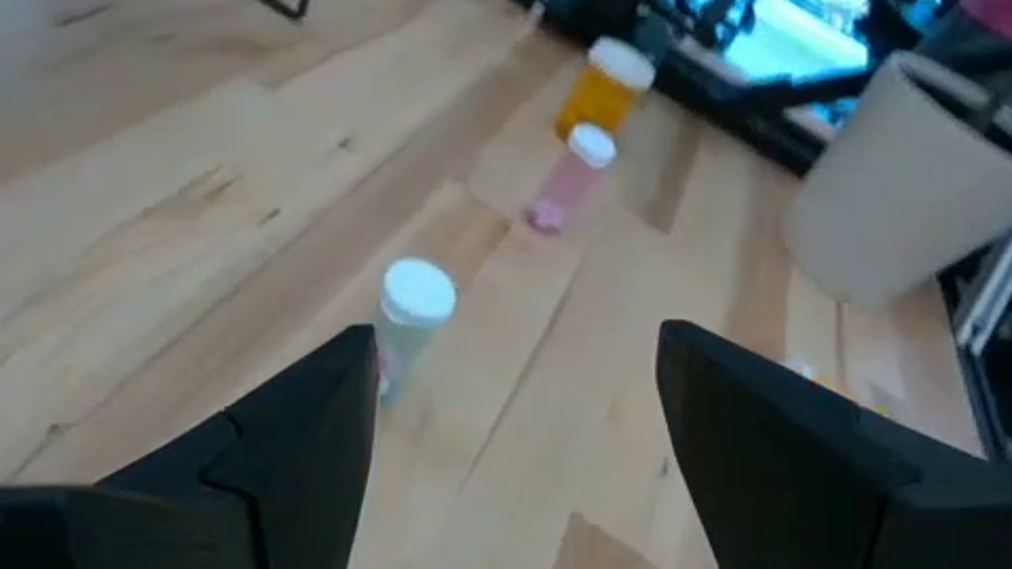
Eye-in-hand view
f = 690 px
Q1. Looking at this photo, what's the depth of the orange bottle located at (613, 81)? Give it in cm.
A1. 45.0 cm.

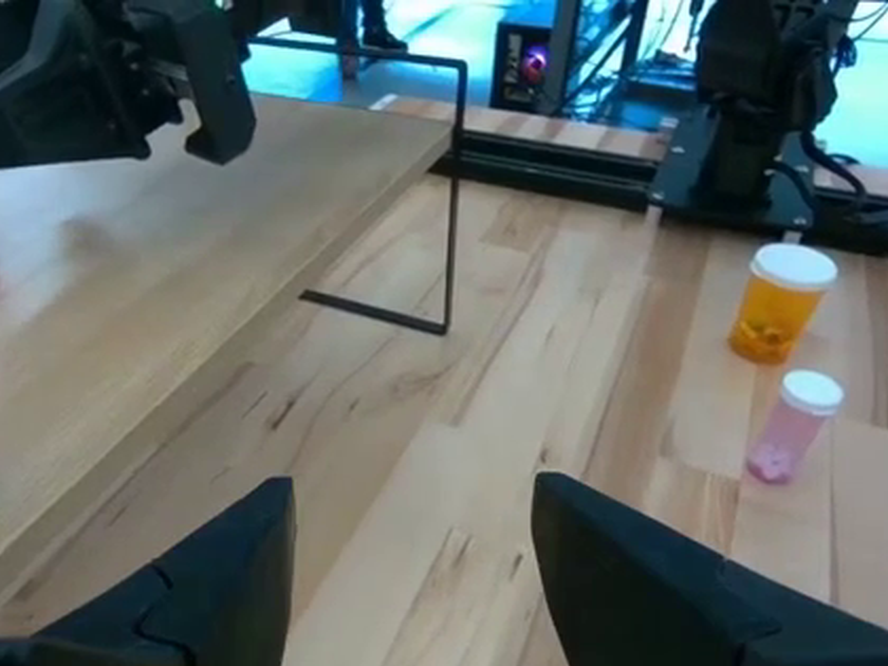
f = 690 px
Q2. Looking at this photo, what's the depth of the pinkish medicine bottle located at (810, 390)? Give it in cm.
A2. 33.8 cm.

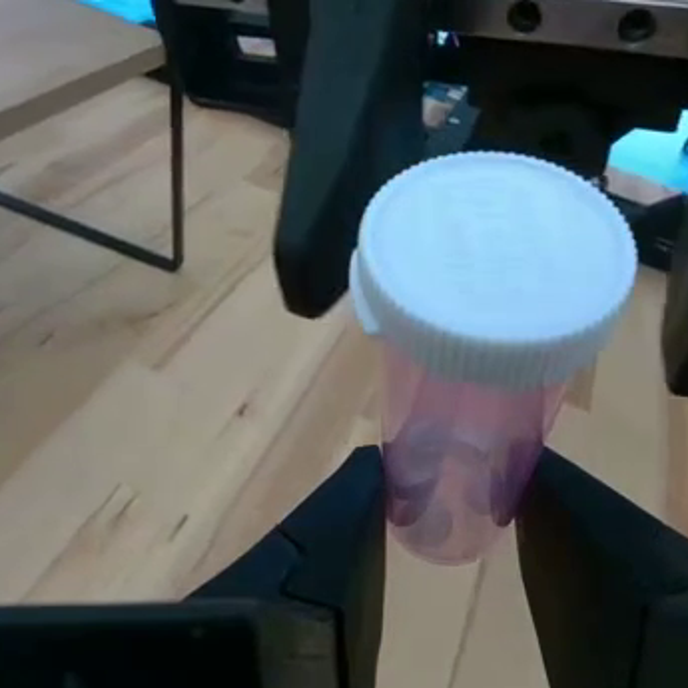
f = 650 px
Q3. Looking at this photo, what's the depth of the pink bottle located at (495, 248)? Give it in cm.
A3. 6.4 cm.

